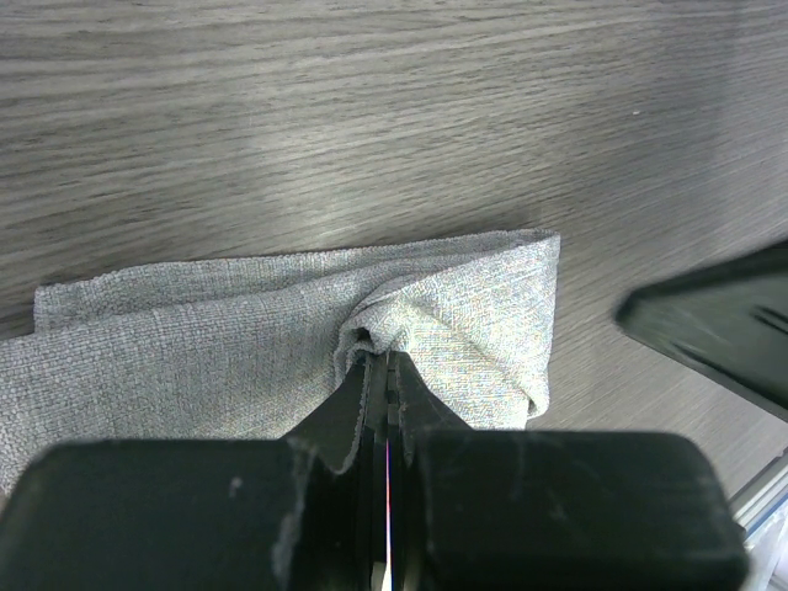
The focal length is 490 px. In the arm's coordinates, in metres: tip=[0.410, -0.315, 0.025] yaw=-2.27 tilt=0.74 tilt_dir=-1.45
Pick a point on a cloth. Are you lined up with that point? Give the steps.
Cloth: at (228, 347)
Spot straight below the gripper: (368, 345)
Gap right in the image ≈ -0.045 m
Gap up in the image ≈ 0.015 m
Image right, in the arm's axes = (cos(yaw), sin(yaw)) = (cos(-2.27), sin(-2.27)) = (-0.644, -0.765)
Image up, in the arm's axes = (-sin(yaw), cos(yaw)) = (0.765, -0.644)
Move = gap right * image right + gap up * image up = -0.045 * (-0.644, -0.765) + 0.015 * (0.765, -0.644) = (0.040, 0.025) m
Goal = tip + move = (0.410, -0.315) + (0.040, 0.025) = (0.450, -0.290) m
Distance to move = sqrt(0.040^2 + 0.025^2) = 0.047 m
Lined up (within 0.02 m)? 0.047 >= 0.02, so no
